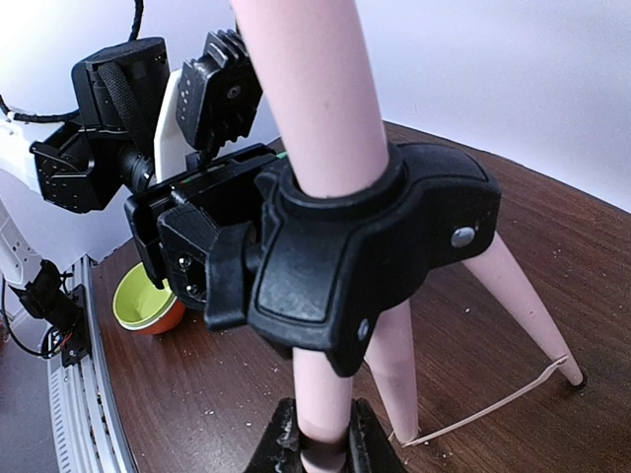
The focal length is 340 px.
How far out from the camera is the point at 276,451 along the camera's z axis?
0.063 metres

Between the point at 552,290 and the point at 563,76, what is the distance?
28.6 centimetres

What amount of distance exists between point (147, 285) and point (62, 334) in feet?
0.765

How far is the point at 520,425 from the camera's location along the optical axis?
23.3 cm

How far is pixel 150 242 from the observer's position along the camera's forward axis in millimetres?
167

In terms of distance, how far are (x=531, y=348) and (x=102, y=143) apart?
428 millimetres

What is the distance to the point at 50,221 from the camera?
0.573 meters

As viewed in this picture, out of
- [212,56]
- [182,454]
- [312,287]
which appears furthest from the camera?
[182,454]

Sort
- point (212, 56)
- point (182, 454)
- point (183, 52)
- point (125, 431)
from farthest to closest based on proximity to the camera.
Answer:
point (183, 52) → point (125, 431) → point (182, 454) → point (212, 56)

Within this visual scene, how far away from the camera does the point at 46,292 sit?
1.366ft

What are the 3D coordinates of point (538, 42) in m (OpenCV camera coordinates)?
(0.298, -0.260, 0.336)

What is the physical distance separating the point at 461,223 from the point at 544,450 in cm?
29.2

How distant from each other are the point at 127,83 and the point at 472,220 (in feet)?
0.662

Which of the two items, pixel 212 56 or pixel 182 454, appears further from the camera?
pixel 182 454

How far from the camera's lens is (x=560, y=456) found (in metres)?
0.197

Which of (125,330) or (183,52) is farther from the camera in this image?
(183,52)

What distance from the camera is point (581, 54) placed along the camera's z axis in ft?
0.966

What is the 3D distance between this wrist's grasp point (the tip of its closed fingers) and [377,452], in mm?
33

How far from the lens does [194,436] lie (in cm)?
30.9

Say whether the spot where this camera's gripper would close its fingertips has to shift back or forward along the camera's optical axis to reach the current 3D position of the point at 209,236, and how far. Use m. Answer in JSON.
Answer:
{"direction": "forward", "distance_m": 0.051}

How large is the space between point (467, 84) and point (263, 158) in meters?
0.451

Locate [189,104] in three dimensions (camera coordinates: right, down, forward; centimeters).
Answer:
(-5.8, -5.7, 13.3)

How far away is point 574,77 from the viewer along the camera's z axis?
32.2 centimetres

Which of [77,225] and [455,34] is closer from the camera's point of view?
[455,34]

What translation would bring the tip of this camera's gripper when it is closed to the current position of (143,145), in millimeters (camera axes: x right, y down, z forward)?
(-118, -113, 103)

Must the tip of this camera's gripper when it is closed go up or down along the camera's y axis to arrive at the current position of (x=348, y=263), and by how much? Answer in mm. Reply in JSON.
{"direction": "up", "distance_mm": 50}

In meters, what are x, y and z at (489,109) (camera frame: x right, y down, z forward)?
(0.279, -0.204, 0.477)
